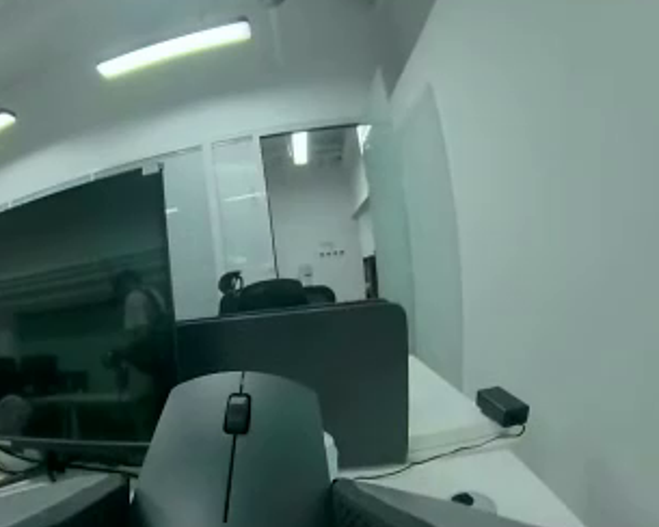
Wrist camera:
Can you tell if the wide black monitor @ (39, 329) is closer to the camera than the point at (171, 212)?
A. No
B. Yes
B. Yes
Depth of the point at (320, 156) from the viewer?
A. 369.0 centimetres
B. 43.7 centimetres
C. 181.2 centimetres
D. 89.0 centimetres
A. 369.0 centimetres
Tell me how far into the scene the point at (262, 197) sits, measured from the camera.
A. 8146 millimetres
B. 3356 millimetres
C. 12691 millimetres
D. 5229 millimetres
B. 3356 millimetres
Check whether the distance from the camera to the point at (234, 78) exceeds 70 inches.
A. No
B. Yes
B. Yes
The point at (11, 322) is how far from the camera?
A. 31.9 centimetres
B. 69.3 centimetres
A. 31.9 centimetres
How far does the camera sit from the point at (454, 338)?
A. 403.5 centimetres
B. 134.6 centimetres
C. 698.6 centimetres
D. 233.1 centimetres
D. 233.1 centimetres
